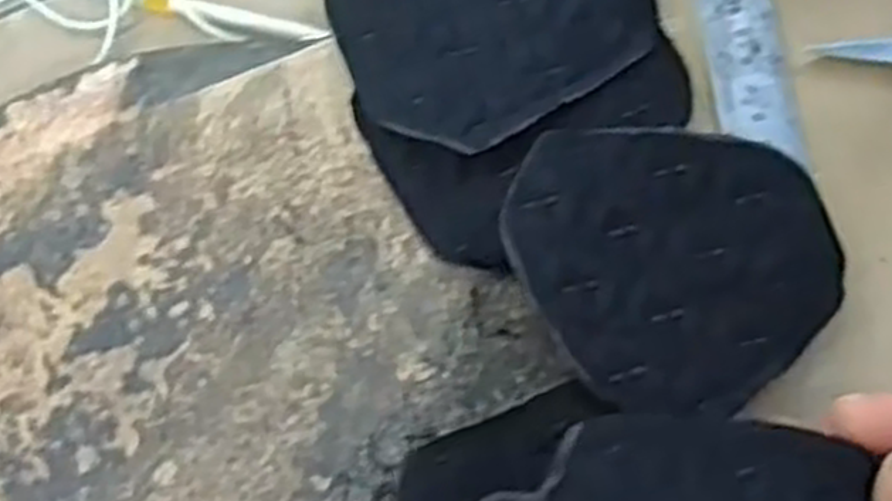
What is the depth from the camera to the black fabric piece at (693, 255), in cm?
32.8
